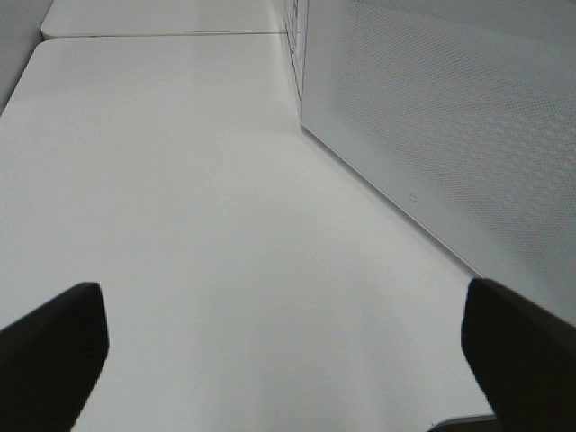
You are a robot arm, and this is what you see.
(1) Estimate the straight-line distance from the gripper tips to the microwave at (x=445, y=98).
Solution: roughly 26.5 cm
